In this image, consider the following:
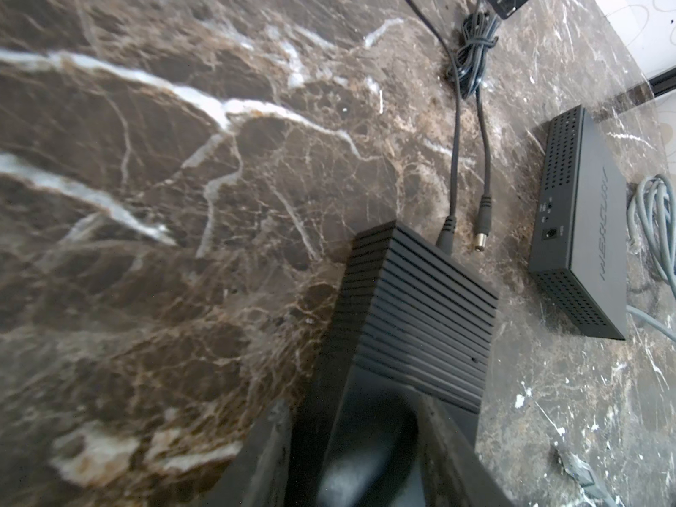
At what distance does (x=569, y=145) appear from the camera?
0.22 m

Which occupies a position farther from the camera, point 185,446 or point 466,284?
point 466,284

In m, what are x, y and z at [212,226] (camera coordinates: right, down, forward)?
(-0.042, -0.009, 0.098)

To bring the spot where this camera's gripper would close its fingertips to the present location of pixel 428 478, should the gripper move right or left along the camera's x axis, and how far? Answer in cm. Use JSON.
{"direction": "right", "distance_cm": 2.2}

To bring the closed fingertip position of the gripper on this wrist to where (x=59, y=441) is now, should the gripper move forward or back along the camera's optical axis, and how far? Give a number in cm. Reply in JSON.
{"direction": "back", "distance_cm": 2.0}

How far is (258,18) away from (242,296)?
105 millimetres

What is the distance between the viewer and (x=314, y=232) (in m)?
0.12

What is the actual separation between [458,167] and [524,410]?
0.15m

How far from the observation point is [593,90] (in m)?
0.34

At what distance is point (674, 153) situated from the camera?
557mm

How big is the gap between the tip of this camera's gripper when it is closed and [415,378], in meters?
0.03

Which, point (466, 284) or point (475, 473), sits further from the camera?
point (466, 284)

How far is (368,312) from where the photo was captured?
9.3cm

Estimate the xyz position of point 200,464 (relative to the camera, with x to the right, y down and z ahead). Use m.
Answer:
(-0.041, 0.059, 0.087)

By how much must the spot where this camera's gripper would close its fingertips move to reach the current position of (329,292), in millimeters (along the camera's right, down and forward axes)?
(-8, -36, 22)

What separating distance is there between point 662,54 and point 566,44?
45.1cm

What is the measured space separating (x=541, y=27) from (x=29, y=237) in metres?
0.41

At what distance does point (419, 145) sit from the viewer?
157mm

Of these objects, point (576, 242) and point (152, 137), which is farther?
point (576, 242)

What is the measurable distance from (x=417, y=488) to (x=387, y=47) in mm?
189

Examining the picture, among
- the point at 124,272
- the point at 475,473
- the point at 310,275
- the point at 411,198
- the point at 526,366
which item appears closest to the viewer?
the point at 475,473

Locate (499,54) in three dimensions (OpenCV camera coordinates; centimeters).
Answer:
(13.1, -15.0, 22.2)

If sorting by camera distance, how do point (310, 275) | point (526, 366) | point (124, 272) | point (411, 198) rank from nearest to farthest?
point (124, 272)
point (310, 275)
point (411, 198)
point (526, 366)

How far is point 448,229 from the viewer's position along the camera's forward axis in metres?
0.15

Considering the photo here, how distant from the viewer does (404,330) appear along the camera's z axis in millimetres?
98

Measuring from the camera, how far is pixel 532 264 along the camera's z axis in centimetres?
19.5

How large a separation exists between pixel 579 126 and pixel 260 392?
0.30 m
